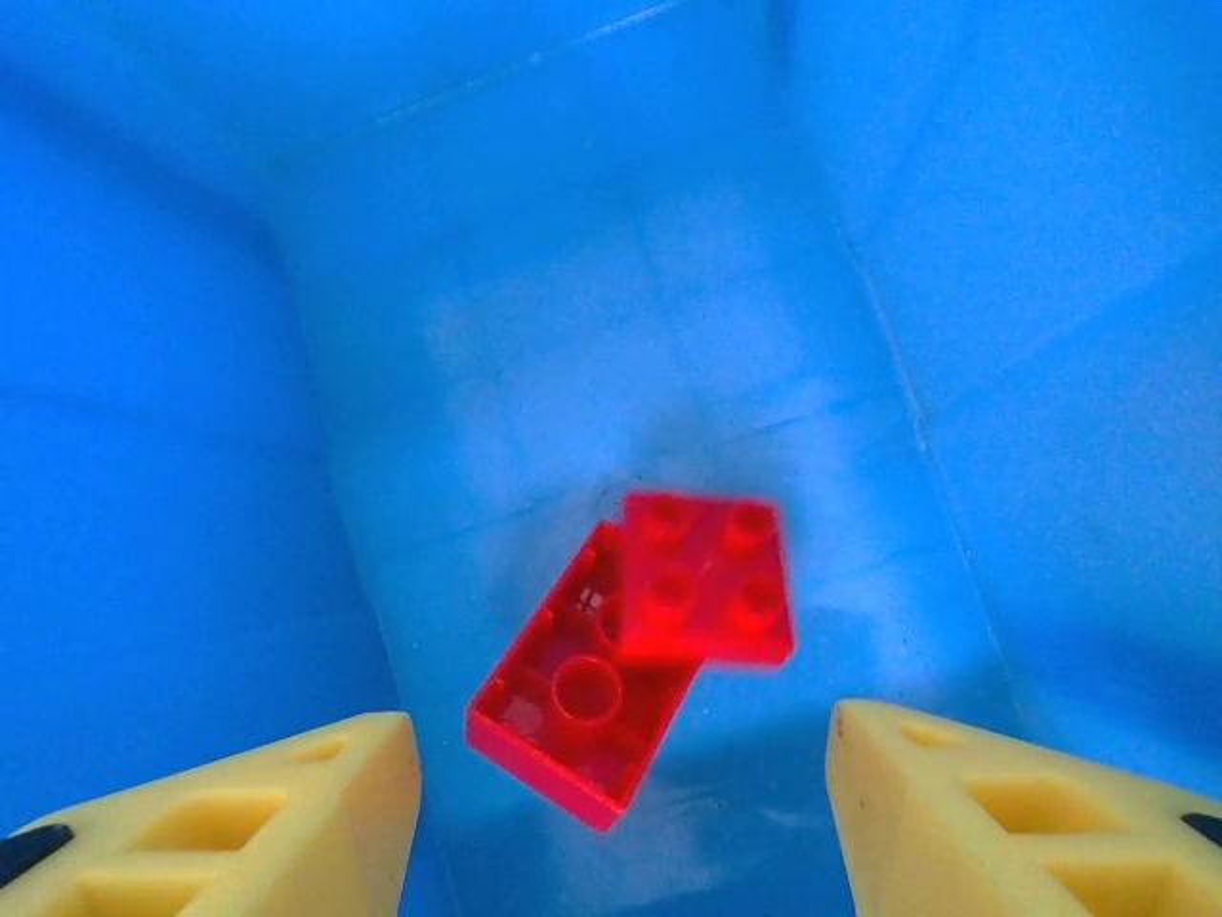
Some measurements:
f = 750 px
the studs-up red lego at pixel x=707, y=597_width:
2.8 centimetres
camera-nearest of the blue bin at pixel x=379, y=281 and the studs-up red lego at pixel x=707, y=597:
The studs-up red lego
